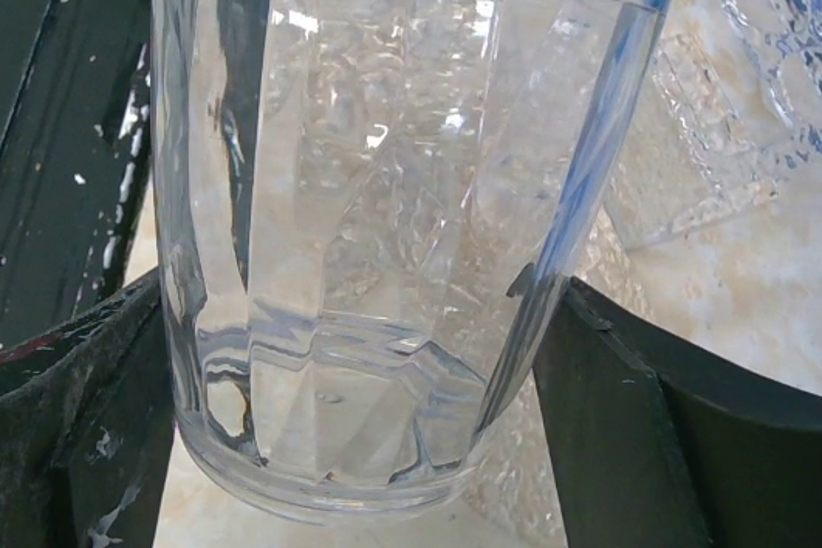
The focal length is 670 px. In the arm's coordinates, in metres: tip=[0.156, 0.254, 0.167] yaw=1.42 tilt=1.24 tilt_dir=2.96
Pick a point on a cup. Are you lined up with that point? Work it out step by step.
Cup: at (364, 356)
Going straight down, the gripper lands at: (342, 356)
Error right in the image ≈ -0.003 m
Error up in the image ≈ -0.024 m
Image right, in the arm's axes = (cos(yaw), sin(yaw)) = (cos(1.42), sin(1.42)) = (0.150, 0.989)
Image up, in the arm's axes = (-sin(yaw), cos(yaw)) = (-0.989, 0.150)
Move = error right · image right + error up · image up = -0.003 · (0.150, 0.989) + (-0.024) · (-0.989, 0.150) = (0.023, -0.007) m
New position = tip + move = (0.156, 0.254) + (0.023, -0.007) = (0.179, 0.247) m
Length of the move = √(0.023² + (-0.007)²) = 0.024 m
Lined up (within 0.02 m)? 0.024 ≥ 0.02, so no
